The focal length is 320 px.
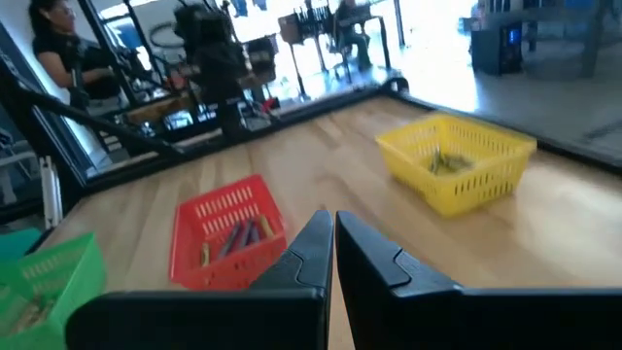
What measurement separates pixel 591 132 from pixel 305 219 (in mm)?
2245

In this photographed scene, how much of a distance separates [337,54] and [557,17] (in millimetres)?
2248

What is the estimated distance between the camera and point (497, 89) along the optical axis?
2.86 m

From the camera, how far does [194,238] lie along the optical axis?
1.273ft

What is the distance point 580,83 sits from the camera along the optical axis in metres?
2.52

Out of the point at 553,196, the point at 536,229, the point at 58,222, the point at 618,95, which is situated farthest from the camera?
the point at 618,95

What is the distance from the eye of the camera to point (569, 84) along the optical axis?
2.56m

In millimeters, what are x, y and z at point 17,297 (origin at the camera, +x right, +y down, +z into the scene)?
(-343, 144, 370)

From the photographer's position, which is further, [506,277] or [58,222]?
[58,222]

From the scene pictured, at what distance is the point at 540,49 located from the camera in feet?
10.79

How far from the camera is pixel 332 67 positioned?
4130 millimetres

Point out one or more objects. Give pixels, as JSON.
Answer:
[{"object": "person", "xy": [58, 44]}]

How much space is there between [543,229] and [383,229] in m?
0.15

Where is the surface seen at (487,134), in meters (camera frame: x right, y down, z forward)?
(0.205, -0.046, 0.361)

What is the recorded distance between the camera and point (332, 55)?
4073 millimetres

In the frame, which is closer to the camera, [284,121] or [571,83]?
[284,121]

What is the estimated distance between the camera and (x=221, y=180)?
57.2 centimetres

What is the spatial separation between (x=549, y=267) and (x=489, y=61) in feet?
11.88
